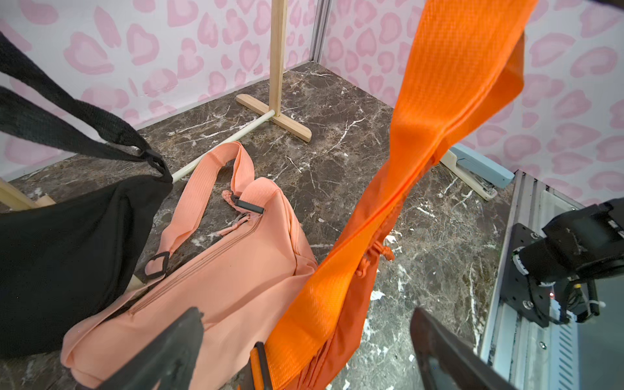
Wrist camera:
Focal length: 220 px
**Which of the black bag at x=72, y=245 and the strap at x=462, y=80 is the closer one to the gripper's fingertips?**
strap

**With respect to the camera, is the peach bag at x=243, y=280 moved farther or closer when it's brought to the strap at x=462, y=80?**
closer

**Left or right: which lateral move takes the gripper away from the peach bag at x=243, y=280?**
right

